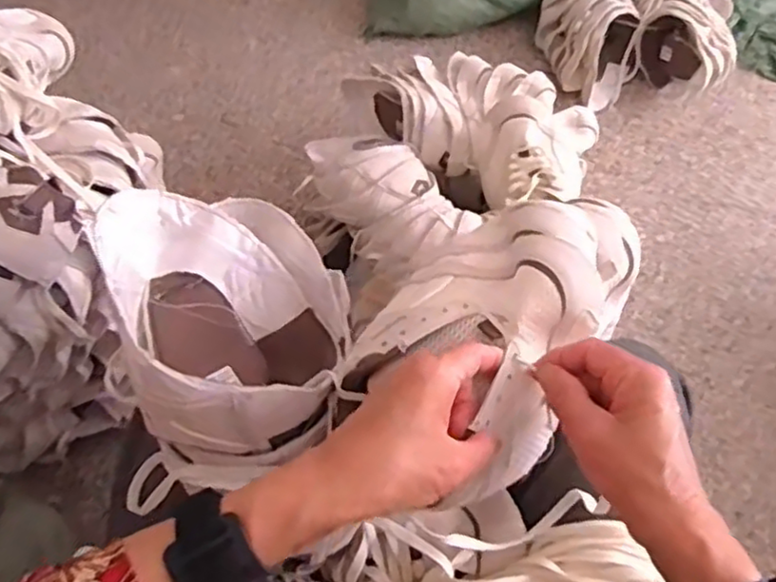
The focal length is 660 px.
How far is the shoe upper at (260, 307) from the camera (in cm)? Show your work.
Edge pixels: (228, 199), (228, 461)
Physical size ≈ 18.2 cm
Size in pixels = 461 - 199 = 262 px
Depth = focal length × physical size / size in pixels = 660 × 18.2 / 262 = 45.8 cm
